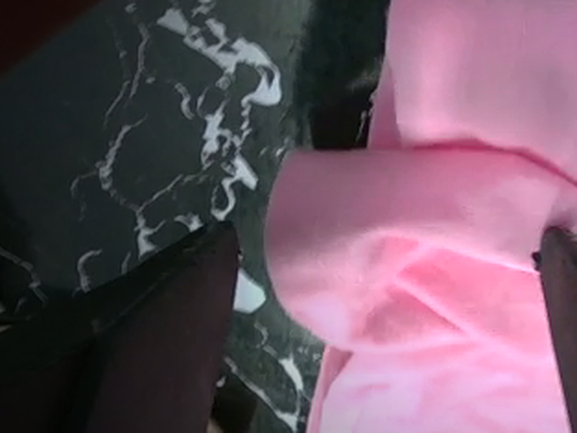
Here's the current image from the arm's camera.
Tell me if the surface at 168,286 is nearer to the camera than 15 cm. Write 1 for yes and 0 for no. 1
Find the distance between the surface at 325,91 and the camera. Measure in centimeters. Seen from the camera, the surface at 325,91 lies at a depth of 15.7 cm.
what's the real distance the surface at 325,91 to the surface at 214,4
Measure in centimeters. The surface at 325,91 and the surface at 214,4 sit about 3.0 cm from each other.
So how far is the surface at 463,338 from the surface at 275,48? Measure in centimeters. Measured point to point, the surface at 463,338 and the surface at 275,48 are 8.5 cm apart.
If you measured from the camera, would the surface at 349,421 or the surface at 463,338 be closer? Looking at the surface at 349,421 and the surface at 463,338, the camera sits closer to the surface at 463,338.
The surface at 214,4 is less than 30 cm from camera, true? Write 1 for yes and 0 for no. 1
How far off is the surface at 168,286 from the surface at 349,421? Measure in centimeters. distance from the surface at 349,421 to the surface at 168,286 is roughly 14.7 cm
